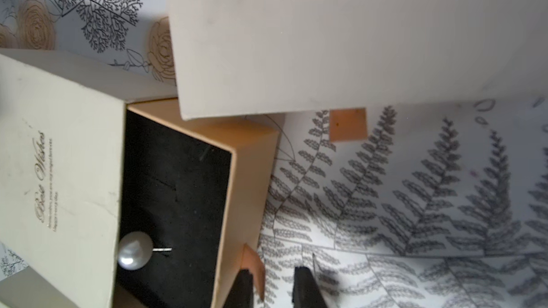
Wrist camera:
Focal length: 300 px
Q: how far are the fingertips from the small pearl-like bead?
About 6.0 centimeters.
